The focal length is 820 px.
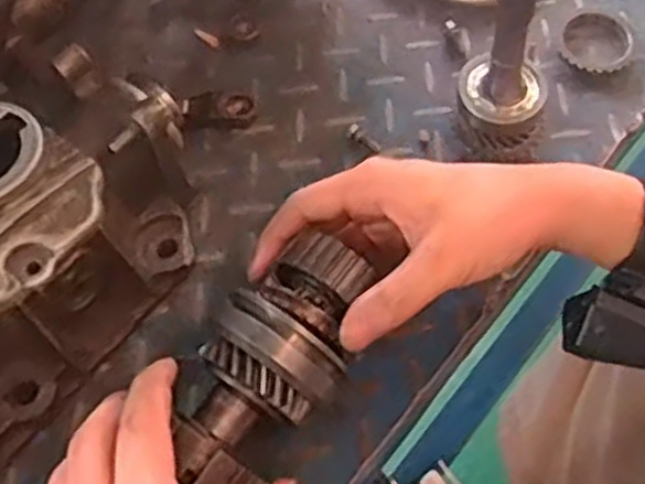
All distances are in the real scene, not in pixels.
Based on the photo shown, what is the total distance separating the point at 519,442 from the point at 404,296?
417 millimetres

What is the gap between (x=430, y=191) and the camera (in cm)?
37.5

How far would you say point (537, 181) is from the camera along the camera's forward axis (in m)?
0.377

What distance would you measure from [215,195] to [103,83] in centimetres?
9.0

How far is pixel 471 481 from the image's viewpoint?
38.72 inches

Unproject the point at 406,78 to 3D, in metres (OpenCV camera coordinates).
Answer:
(0.056, -0.105, 0.514)

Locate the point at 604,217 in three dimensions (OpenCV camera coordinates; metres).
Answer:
(0.133, -0.011, 0.366)

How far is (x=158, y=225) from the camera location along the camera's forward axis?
46.0 cm

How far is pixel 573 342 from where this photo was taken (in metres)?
0.390

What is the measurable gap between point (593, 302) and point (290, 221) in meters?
0.153

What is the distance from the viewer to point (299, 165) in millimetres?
489

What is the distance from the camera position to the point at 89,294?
1.394 feet

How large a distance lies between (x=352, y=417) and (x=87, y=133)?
0.196 m

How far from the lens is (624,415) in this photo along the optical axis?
2.087 ft

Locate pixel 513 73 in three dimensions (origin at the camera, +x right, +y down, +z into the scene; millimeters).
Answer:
(107, -94, 437)

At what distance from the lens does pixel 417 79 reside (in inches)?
20.19

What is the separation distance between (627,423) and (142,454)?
43.5cm

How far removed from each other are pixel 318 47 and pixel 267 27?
0.037 metres
